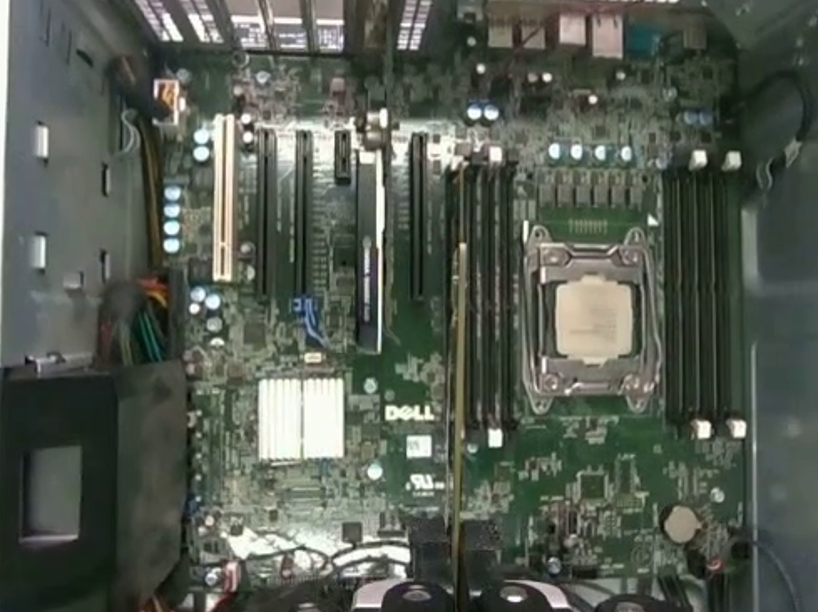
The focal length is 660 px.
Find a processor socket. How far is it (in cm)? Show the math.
Position in the image: (596, 313)
Endpoints: (589, 245), (592, 396)
Size in pixels = √((592 − 589)² + (396 − 245)²) = 151 px
True size ≈ 8.3 cm
Depth = focal length × true size ÷ size in pixels = 660 × 8.3 ÷ 151 = 36.3 cm
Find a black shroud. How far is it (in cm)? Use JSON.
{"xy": [30, 507], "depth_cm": 21.3}
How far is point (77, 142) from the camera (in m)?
0.26
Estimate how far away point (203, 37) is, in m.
0.34
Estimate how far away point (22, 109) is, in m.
0.22
